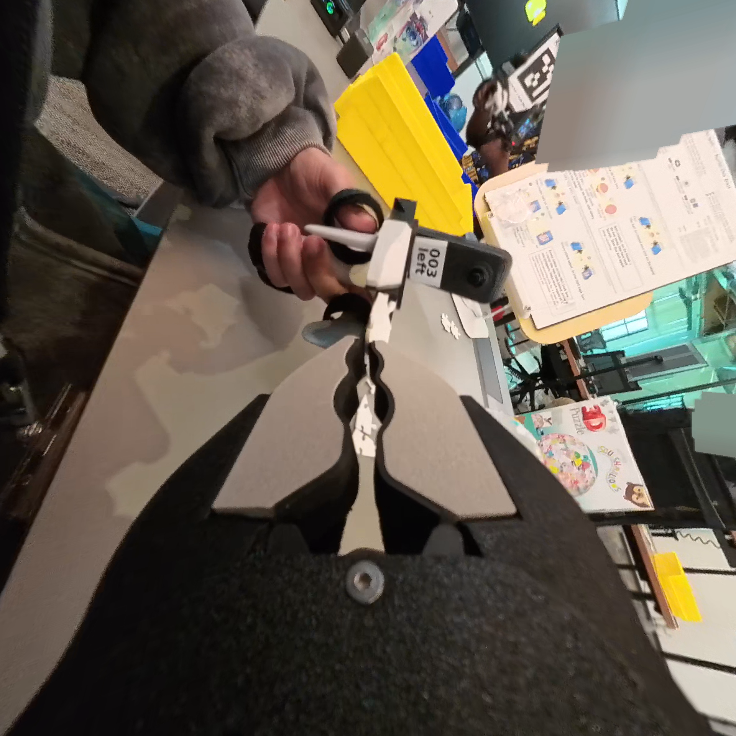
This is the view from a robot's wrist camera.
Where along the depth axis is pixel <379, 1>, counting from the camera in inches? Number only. 42.9
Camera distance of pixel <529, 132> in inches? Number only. 52.0
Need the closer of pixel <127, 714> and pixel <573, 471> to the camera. pixel <127, 714>
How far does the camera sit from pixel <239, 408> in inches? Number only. 9.2
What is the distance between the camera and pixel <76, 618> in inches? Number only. 5.6
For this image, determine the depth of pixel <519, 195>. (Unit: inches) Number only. 23.0
